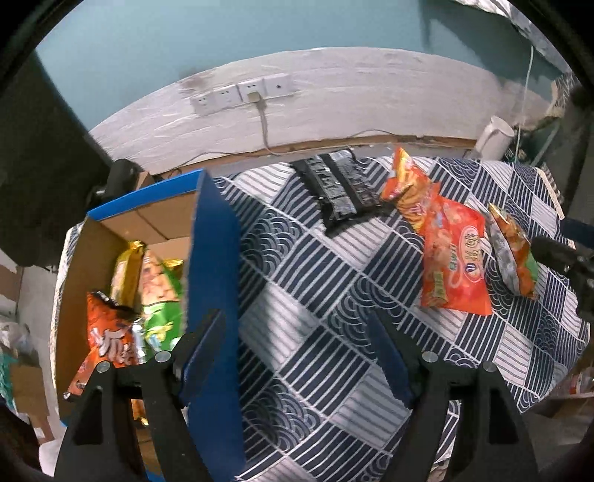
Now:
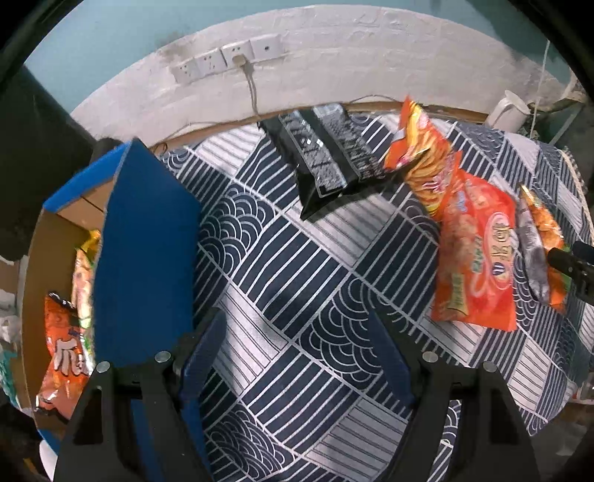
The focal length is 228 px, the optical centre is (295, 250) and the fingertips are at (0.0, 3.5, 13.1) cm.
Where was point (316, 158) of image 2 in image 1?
[333, 192]
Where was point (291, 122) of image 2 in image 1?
[315, 165]
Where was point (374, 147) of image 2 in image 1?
[373, 182]
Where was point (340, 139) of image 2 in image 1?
[350, 178]
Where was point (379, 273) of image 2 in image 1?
[380, 274]
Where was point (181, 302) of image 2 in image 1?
[229, 298]
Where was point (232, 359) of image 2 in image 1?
[271, 340]
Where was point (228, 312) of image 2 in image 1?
[268, 304]
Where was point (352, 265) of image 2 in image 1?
[360, 268]
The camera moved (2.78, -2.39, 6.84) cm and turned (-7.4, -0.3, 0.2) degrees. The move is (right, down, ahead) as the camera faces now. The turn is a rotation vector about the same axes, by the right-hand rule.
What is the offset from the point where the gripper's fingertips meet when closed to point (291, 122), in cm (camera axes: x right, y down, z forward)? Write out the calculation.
Same point in image 1: (315, 165)
Lens distortion: large, but it mostly cancels out here
With the camera's turn undone = (315, 165) rotated by (7.4, 0.3, -0.2) degrees = (317, 129)
Disparity in x = 317 - 291 = 26 px
Pixels from centre = 317 - 295 = 22 px
Depth = (focal length · move right - pixels from centre · move ahead) / disparity = (228 · 2.78 - 22 · 6.84) / 26 = (633.84 - 150.48) / 26 = 483.36 / 26 = 18.6 cm
Right of the camera ≈ -0.3 cm
Down from the camera ≈ -11.7 cm
From the fingertips = (right, down, depth) - fingertips = (-0.3, -11.7, 18.6) - (0.0, 3.5, 13.1) = (-0.3, -15.2, 5.5) cm
Between the fingers? no
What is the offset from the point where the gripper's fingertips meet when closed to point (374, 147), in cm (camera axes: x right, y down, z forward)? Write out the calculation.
Same point in image 1: (373, 182)
Lens distortion: too large to triangulate
Estimated depth ≈ 19.6 cm
Right of the camera ≈ 7.7 cm
Down from the camera ≈ -10.0 cm
From the fingertips = (right, down, depth) - fingertips = (7.7, -10.0, 19.6) - (0.0, 3.5, 13.1) = (7.7, -13.5, 6.5) cm
Between the fingers? no
